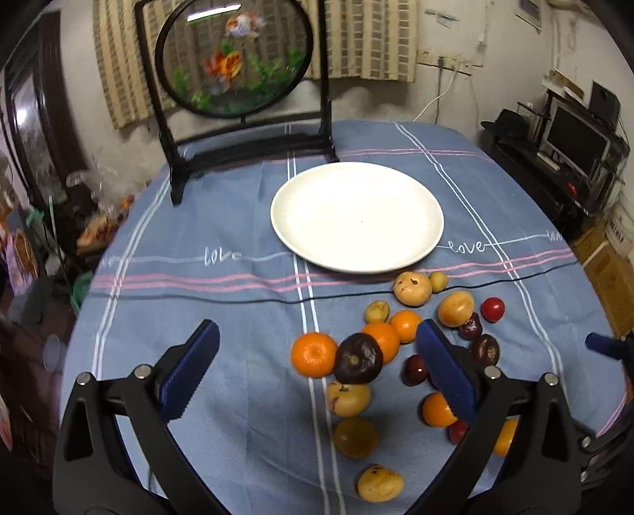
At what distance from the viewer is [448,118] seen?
3.362 feet

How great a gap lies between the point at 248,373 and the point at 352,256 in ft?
0.632

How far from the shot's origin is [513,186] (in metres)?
0.416

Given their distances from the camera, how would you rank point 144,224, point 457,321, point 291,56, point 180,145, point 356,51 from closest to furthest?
1. point 457,321
2. point 291,56
3. point 144,224
4. point 180,145
5. point 356,51

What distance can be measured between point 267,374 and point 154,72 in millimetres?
552

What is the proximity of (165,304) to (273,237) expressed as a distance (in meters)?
0.184

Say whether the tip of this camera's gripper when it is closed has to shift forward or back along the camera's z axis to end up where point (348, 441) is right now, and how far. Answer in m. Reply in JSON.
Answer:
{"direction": "forward", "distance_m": 0.025}

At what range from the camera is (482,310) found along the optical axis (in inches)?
9.64

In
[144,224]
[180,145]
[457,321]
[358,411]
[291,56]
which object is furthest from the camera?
[180,145]

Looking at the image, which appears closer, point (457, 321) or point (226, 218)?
point (457, 321)

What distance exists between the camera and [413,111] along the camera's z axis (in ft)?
3.348

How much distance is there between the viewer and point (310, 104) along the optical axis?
0.991 metres

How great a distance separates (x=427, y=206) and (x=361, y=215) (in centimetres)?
11.0

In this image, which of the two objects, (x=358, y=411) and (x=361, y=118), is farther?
(x=361, y=118)

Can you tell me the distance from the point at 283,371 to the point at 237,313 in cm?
9.0

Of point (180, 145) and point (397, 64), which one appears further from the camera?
point (397, 64)

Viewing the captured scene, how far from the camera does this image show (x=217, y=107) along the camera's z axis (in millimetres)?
388

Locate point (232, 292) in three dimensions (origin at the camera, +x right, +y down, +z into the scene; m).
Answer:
(-0.105, 0.052, 0.291)

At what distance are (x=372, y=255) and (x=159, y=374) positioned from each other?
28.5 cm

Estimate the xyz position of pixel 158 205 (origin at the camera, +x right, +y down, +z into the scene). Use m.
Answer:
(-0.332, -0.095, 0.427)

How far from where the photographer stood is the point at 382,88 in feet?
3.056

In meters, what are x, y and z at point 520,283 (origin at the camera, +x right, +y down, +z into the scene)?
(0.301, 0.048, 0.264)

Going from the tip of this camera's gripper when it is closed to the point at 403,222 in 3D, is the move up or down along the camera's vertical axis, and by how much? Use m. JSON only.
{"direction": "up", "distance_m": 0.080}

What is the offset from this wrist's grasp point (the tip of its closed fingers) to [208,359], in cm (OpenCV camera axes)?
(-4.8, 1.4, -3.7)

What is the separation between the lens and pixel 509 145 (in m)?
0.890

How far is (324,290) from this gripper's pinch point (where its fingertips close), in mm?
157

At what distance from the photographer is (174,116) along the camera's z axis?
90.2 cm
